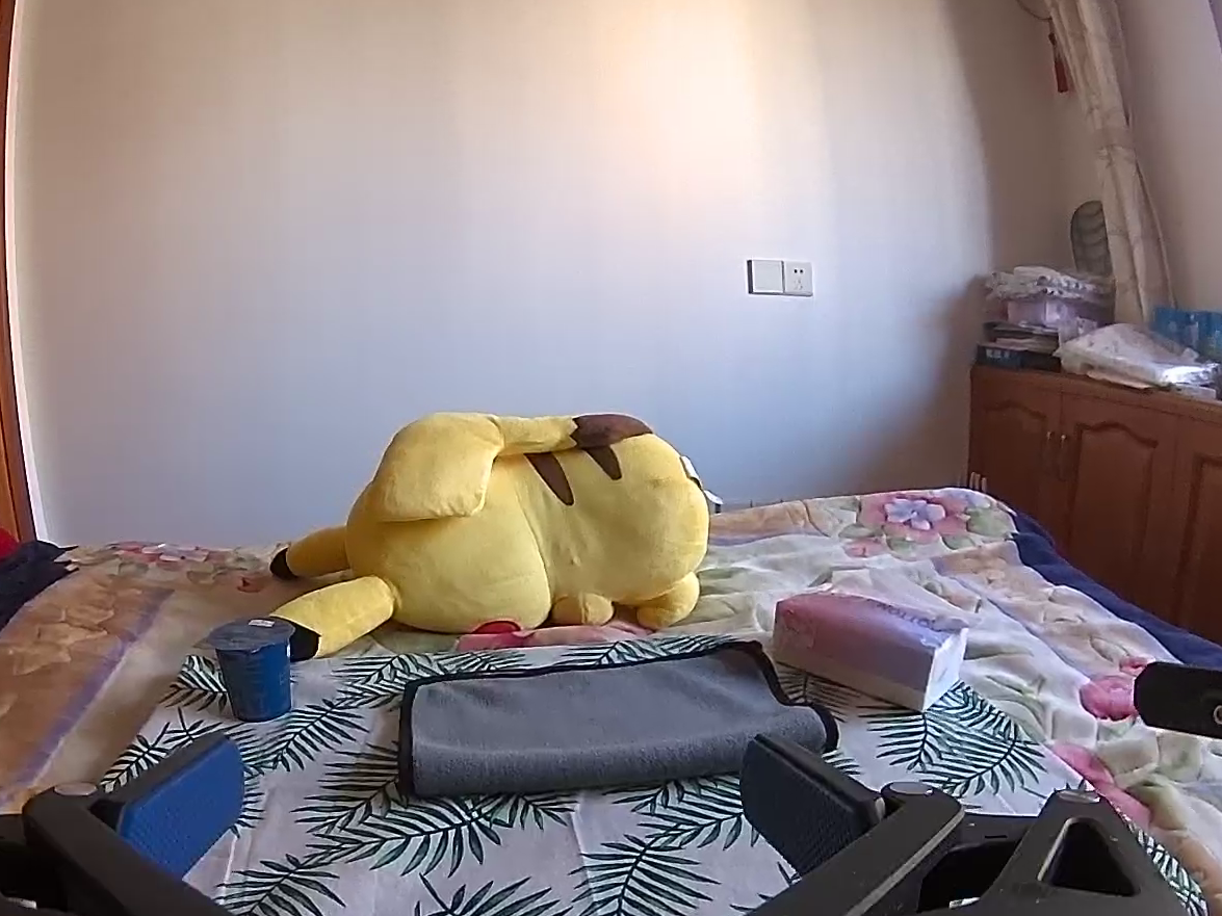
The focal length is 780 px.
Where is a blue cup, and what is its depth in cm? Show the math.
Location: (254, 669)
Endpoints: (249, 620), (249, 723)
Apparent span = 723 - 620 = 103 px
Physical span: about 8.2 cm
Depth = focal length * physical span / apparent span = 780 * 8.2 / 103 = 62.1 cm
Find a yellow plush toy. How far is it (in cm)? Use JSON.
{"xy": [522, 533], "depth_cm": 79.2}
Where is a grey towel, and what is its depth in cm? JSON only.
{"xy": [600, 721], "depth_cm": 55.5}
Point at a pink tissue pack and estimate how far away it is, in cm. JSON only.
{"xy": [871, 648], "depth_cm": 57.2}
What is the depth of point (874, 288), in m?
1.723
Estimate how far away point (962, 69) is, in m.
1.530
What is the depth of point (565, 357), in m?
1.772
